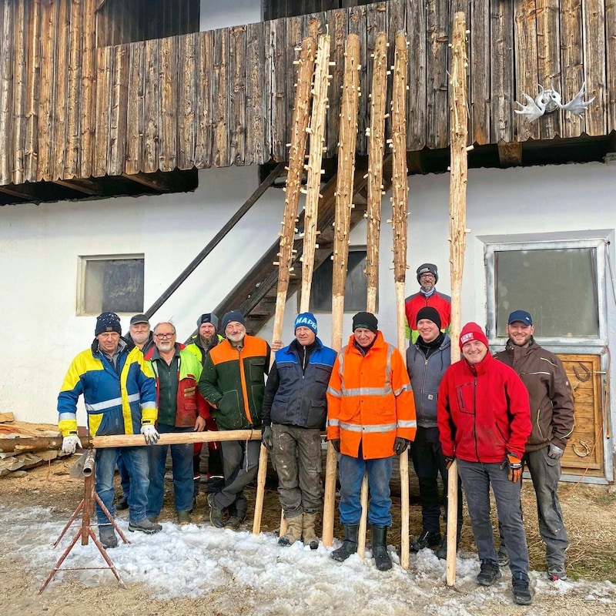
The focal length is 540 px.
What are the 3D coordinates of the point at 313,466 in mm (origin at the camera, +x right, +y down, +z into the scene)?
(41, 1282, 4410)

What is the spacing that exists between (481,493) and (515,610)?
27.3 inches

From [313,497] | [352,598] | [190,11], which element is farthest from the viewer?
[190,11]

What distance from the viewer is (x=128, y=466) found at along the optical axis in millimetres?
4625

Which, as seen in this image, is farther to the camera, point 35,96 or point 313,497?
point 35,96

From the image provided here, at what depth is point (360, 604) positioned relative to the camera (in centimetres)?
338

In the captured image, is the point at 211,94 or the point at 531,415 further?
the point at 211,94

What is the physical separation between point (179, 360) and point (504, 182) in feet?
13.2

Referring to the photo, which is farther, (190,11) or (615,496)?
(190,11)

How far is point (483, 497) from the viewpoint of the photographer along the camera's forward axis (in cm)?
366

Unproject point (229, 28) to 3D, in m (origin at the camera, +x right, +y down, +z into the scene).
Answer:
(-0.91, -3.22, 6.28)

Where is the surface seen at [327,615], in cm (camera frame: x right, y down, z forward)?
(12, 184, 326)

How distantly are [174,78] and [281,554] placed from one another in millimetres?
5341

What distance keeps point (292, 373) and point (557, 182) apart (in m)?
3.72

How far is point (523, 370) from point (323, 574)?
1.99 metres

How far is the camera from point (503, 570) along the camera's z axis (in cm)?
382

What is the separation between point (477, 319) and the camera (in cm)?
613

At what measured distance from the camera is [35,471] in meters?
6.57

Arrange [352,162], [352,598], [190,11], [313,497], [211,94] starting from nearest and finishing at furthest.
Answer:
1. [352,598]
2. [313,497]
3. [352,162]
4. [211,94]
5. [190,11]

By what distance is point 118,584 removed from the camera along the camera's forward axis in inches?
144

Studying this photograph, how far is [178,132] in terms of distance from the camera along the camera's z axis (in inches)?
252

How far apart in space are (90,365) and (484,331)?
4.11m

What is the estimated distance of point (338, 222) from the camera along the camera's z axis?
5219 mm
